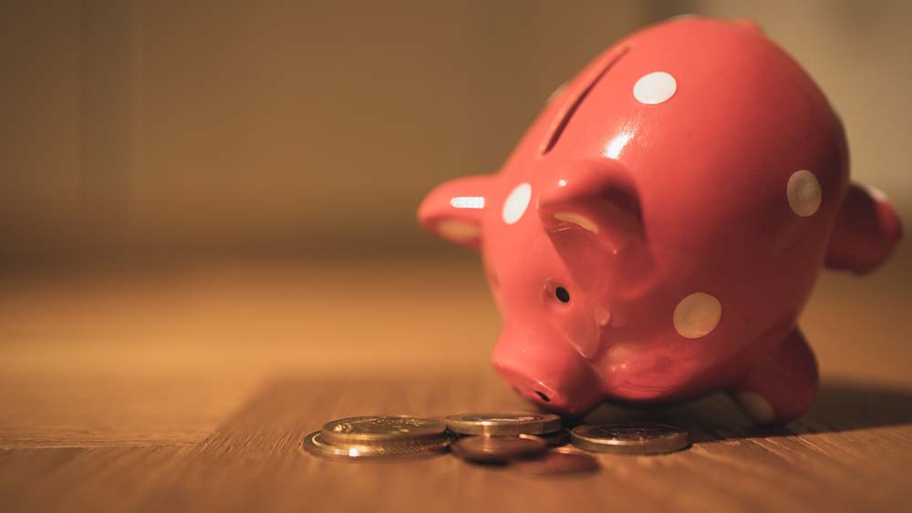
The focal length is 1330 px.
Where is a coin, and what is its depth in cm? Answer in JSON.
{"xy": [371, 451], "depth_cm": 23.9}
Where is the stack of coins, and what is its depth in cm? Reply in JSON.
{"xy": [492, 440], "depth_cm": 24.3}
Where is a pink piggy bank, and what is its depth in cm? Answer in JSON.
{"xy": [670, 225], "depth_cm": 24.5}
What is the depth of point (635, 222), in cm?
24.5
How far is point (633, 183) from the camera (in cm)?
24.6
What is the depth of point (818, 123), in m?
0.257
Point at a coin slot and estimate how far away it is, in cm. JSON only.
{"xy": [576, 104], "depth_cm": 26.8}
